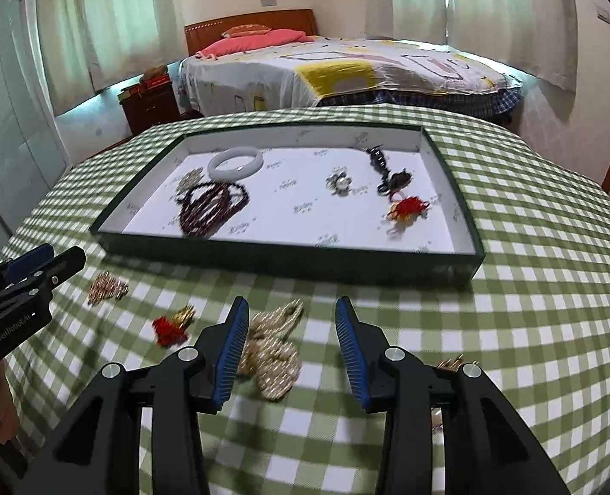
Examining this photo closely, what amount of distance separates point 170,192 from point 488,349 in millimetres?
343

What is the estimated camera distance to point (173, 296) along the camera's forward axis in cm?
18.1

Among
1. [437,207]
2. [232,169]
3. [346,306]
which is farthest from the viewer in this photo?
[232,169]

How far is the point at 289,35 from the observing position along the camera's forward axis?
1.695m

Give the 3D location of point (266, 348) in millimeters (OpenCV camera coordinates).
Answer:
(-21, 56, 138)

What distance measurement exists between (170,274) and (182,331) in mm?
62

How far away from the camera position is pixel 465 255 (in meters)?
0.140

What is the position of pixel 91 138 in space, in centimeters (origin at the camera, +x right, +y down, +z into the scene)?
(-198.0, -101.1, 170.5)

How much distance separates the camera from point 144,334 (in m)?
0.158

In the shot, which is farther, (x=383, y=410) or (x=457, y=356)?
(x=457, y=356)

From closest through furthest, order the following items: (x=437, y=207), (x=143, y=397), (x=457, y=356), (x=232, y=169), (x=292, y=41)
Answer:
(x=143, y=397)
(x=457, y=356)
(x=437, y=207)
(x=232, y=169)
(x=292, y=41)

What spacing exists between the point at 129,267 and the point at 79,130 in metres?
2.591

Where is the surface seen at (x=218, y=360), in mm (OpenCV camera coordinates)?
(-27, 37, 76)

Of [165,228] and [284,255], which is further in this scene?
[165,228]

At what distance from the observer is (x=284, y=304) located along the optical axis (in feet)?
0.566

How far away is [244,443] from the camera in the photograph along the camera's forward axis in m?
0.110

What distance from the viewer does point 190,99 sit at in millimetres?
1615

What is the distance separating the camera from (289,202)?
0.803ft

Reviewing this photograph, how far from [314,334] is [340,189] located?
0.481 feet

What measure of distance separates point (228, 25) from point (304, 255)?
2689 millimetres

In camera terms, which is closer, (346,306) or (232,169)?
(346,306)

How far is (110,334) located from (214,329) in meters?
0.139

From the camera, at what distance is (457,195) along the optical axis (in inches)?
7.42
